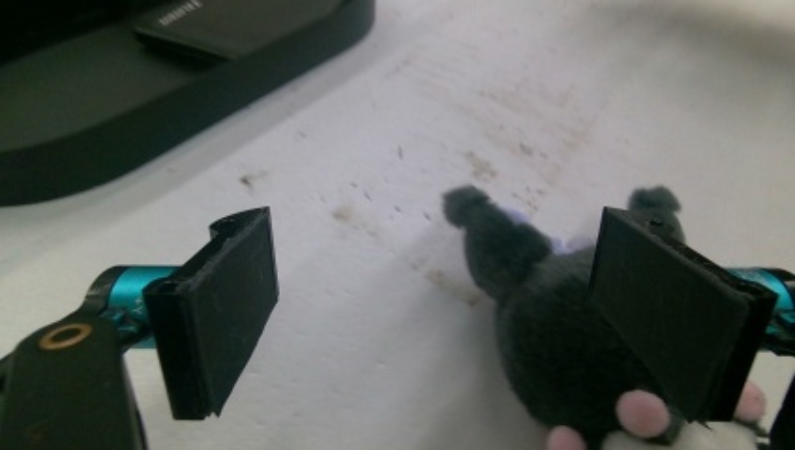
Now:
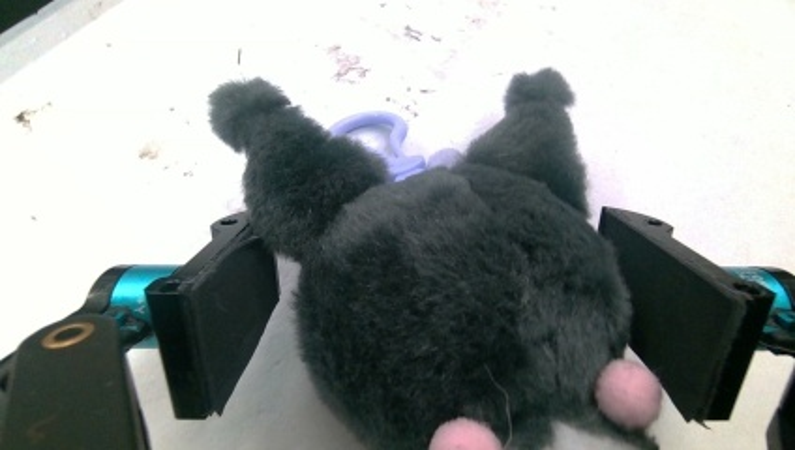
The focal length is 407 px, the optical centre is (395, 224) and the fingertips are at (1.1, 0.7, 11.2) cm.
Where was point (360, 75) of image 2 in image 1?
[492, 176]
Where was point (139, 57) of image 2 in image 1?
[325, 145]
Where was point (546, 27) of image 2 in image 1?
[622, 154]
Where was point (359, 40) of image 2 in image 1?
[487, 150]
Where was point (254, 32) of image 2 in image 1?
[409, 136]
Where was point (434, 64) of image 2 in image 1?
[544, 173]
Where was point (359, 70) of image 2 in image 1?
[490, 172]
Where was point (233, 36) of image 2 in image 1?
[394, 138]
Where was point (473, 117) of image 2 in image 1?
[578, 213]
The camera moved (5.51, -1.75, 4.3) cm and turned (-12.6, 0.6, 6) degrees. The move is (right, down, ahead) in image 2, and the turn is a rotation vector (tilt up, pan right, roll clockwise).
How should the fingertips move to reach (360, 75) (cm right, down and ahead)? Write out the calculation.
Match in image 1: (492, 176)
Lens distortion: small
Corrected for the turn = (492, 176) rotated by (12.6, -0.6, -6) degrees = (482, 71)
Shift in x = 482 - 360 = 122 px
Pixels from centre = 482 - 395 = 87 px
Depth = (focal length * move right - pixels from centre * move ahead) / shift = (407 * 5.51 - 87 * 4.3) / 122 = (2242.57 - 374.1) / 122 = 1868.47 / 122 = 15.3 cm
Right of the camera = (x - centre x) * depth / focal length = (360 - 395) * 15.3 / 407 = -1.3 cm
Down from the camera = (y - centre y) * depth / focal length = (75 - 224) * 15.3 / 407 = -5.6 cm
From the fingertips = (right, down, depth) - fingertips = (-1.3, -5.6, 15.3) - (1.1, 0.7, 11.2) = (-2.4, -6.3, 4.1) cm
Between the fingers? no
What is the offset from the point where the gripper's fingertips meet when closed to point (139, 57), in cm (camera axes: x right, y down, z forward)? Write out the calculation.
Match in image 1: (325, 145)
Lens distortion: small
Corrected for the turn = (325, 145) rotated by (12.6, -0.6, -6) degrees = (302, 55)
Shift in x = 302 - 139 = 163 px
Pixels from centre = 302 - 395 = -93 px
Depth = (focal length * move right - pixels from centre * move ahead) / shift = (407 * 5.51 - (-93) * 4.3) / 163 = (2242.57 - (-399.9)) / 163 = 2642.47 / 163 = 16.2 cm
Right of the camera = (x - centre x) * depth / focal length = (139 - 395) * 16.2 / 407 = -10.2 cm
Down from the camera = (y - centre y) * depth / focal length = (57 - 224) * 16.2 / 407 = -6.6 cm
From the fingertips = (right, down, depth) - fingertips = (-10.2, -6.6, 16.2) - (1.1, 0.7, 11.2) = (-11.3, -7.3, 5.0) cm
Between the fingers? no
